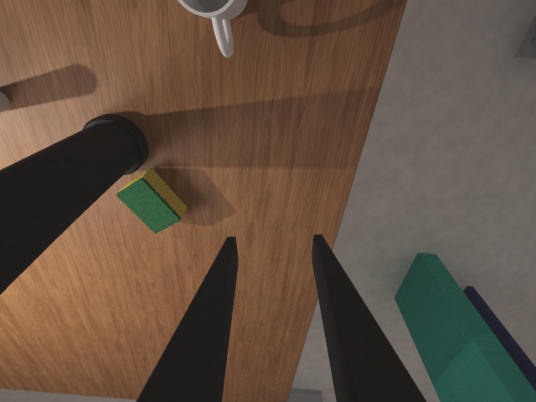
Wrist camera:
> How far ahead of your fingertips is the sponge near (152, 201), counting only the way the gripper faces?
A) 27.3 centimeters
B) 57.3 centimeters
A
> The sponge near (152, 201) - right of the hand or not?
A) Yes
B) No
B
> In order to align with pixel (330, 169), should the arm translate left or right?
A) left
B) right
B
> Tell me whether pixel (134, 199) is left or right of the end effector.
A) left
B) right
A
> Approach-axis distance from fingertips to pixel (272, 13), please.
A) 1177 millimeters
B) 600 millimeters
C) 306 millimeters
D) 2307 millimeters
C
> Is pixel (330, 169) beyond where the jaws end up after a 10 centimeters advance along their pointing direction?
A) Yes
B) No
A
